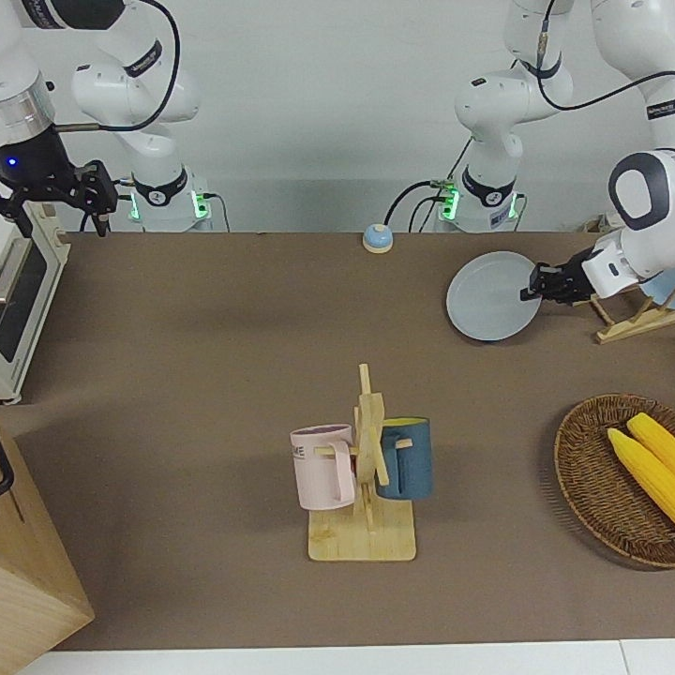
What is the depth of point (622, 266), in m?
0.884
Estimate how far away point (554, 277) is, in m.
0.988
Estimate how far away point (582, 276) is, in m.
0.946
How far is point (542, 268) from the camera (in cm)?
98.7
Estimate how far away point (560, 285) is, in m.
0.997
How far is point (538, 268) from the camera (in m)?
0.991
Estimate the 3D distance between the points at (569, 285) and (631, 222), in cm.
17.8
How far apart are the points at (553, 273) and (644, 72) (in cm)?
32.4
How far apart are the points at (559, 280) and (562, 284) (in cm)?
1.0
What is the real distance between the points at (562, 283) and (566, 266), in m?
0.035
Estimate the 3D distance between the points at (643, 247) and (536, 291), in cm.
21.5
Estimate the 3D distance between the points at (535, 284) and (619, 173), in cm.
23.0
